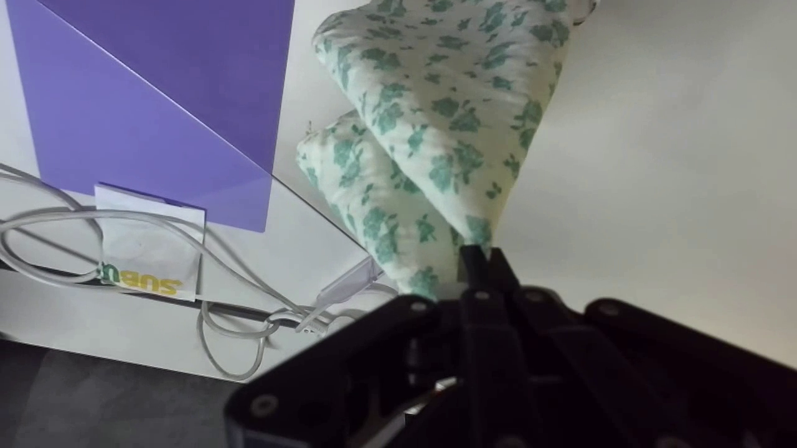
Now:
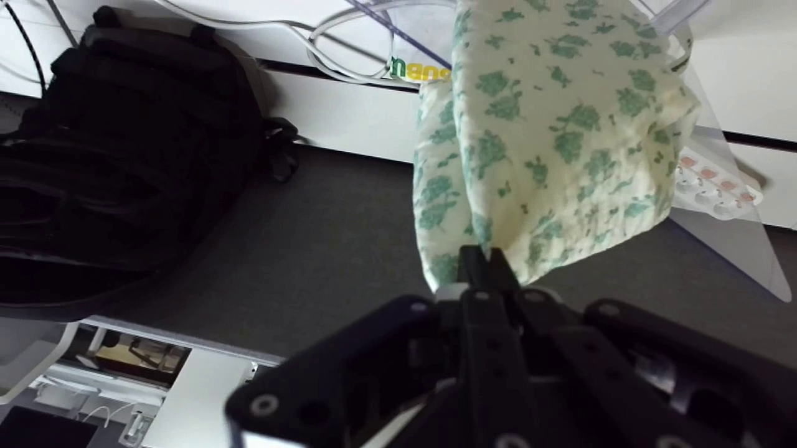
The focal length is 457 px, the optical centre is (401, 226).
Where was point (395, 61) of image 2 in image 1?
[105, 266]
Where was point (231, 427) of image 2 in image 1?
on the gripper
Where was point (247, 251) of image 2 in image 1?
out of view
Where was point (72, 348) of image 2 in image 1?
out of view
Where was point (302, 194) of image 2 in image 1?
out of view
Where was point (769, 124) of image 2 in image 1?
hidden
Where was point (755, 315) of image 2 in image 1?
out of view
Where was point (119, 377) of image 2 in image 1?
out of view
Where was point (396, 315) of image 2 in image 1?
on the gripper
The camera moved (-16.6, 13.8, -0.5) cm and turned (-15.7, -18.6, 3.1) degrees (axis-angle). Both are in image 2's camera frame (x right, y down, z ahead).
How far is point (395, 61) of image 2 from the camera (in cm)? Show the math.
In image 1: (105, 266)
Lens distortion: small
With the camera's turn undone = (105, 266) rotated by (15.7, 18.6, -3.1) degrees = (282, 152)
Shift in x = 282 - 395 = -113 px
Pixels from centre = 282 - 401 = -119 px
Depth = (focal length × move right - pixels from centre × move ahead) / shift = (457 × (-16.6) - (-119) × (-0.5)) / (-113) = (-7586.2 - 59.5) / (-113) = -7645.7 / (-113) = 67.7 cm
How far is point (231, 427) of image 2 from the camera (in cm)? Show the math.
In image 1: it moves with the camera, so can't triangulate
Depth by eye ≈ 7.9 cm
